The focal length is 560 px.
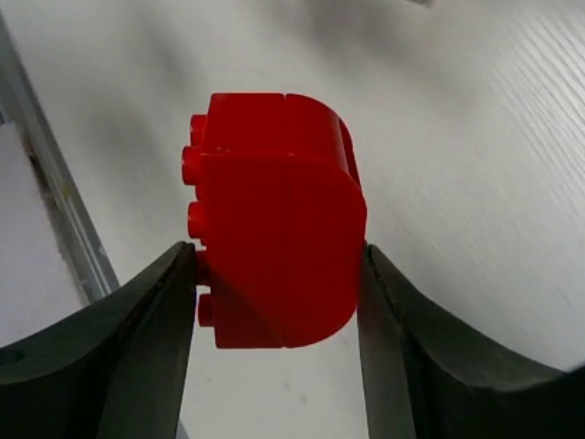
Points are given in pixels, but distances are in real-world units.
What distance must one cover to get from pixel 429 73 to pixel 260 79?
0.130 metres

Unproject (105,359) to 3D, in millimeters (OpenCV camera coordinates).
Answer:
(-26, 19, 79)

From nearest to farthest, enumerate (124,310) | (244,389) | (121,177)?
(124,310)
(244,389)
(121,177)

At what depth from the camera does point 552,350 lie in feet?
1.043

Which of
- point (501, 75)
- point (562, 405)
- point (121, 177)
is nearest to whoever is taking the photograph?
point (562, 405)

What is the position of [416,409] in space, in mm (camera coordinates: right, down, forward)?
(16, 25, 75)

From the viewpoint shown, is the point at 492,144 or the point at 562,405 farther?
the point at 492,144

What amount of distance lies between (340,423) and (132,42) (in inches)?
13.99

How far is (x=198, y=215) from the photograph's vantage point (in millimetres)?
132

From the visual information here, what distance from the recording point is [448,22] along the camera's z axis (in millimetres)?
353

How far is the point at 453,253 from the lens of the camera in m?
0.347

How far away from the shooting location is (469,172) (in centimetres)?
34.4

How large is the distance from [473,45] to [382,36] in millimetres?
63

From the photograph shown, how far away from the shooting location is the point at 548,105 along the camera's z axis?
323 mm

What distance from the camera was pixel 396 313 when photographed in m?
0.097

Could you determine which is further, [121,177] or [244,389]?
[121,177]

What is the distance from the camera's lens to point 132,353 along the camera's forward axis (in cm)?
8.9

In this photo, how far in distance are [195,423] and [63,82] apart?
1.092 feet

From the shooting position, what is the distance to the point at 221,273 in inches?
5.48

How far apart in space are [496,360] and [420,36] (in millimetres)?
323

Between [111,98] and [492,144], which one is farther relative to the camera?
[111,98]

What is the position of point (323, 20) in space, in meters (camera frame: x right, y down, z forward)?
(0.022, -0.143, 0.396)

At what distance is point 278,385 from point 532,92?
257mm
